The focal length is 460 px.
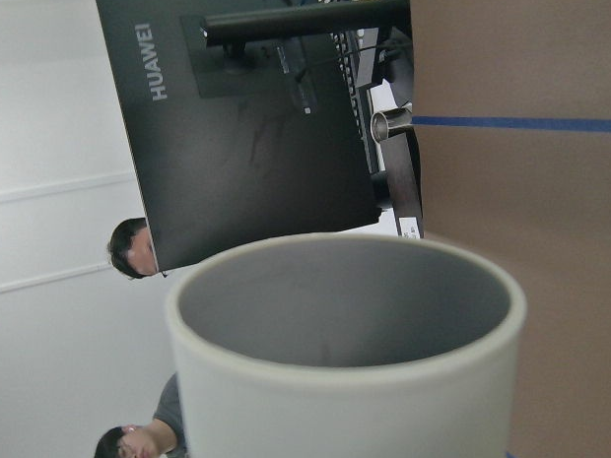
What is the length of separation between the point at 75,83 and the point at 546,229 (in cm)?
222.4

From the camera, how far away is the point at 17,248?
6.969ft

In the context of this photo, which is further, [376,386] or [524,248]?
[524,248]

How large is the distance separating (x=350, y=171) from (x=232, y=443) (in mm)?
586

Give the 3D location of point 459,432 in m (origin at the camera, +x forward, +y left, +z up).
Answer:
(0.090, -0.030, -0.040)

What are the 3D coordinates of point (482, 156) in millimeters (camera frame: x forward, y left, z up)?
(491, -190, 78)

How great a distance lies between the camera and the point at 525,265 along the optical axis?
470mm

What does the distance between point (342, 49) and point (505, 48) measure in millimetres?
429

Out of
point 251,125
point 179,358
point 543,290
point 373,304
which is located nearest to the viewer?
point 179,358

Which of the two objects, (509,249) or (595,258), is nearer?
(595,258)

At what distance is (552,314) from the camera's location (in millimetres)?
451

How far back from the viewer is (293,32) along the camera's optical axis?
58.2cm

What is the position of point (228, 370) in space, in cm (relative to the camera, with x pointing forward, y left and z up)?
(8.4, 1.4, -2.6)

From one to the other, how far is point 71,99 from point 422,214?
2.002 metres

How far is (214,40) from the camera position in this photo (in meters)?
0.550

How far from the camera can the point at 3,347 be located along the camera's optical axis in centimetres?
214.9

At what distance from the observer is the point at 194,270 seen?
5.15 inches

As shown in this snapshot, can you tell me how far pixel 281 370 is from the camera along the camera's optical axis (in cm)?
8.0

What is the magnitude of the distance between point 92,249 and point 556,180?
7.438 ft

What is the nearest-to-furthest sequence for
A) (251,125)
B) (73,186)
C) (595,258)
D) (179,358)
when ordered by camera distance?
1. (179,358)
2. (595,258)
3. (251,125)
4. (73,186)

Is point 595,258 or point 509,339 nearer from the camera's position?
point 509,339

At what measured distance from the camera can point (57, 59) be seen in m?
2.060

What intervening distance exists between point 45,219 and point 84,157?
34.6 centimetres
